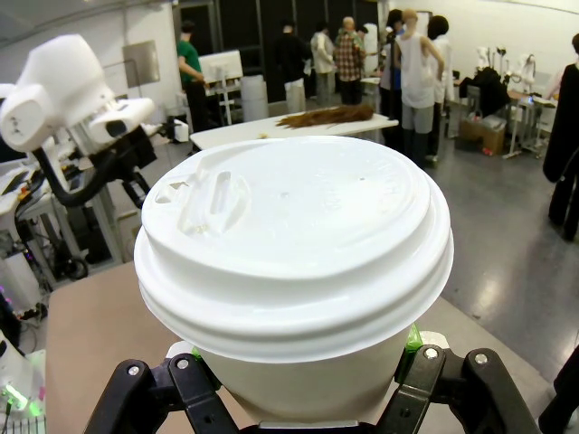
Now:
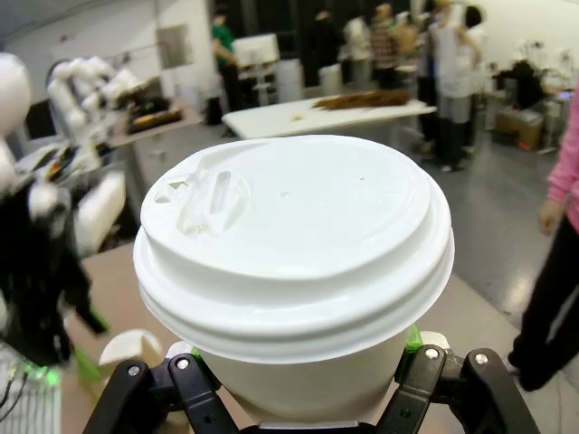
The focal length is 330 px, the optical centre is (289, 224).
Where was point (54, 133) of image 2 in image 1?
[22, 156]
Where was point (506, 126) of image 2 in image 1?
[469, 132]
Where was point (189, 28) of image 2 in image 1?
[156, 45]
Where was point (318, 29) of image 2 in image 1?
[285, 43]
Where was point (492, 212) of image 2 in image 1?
[458, 219]
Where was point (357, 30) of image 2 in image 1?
[322, 43]
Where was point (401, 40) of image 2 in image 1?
[365, 52]
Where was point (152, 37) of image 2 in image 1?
[119, 54]
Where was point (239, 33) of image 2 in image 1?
[203, 51]
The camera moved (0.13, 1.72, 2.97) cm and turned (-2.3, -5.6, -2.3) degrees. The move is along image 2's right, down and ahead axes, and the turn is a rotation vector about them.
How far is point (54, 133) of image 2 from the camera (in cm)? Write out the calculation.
Same point in image 1: (22, 156)
Lens distortion: too large to triangulate
Depth ≈ 221.2 cm
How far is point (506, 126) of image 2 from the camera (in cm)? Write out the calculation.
Same point in image 1: (469, 132)
Lens distortion: too large to triangulate
Depth ≈ 370.0 cm
